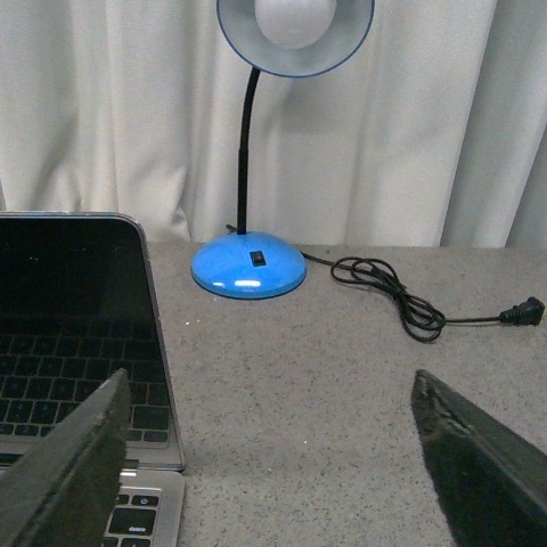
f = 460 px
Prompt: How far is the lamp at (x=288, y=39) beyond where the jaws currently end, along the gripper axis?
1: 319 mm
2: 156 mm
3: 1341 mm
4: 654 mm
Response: 1

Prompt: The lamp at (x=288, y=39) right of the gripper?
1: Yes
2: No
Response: 1

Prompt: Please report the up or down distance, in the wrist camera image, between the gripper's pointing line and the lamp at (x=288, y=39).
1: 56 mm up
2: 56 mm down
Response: 1

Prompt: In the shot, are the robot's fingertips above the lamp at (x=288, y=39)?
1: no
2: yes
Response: 1

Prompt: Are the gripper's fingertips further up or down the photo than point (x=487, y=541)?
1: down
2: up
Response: 2

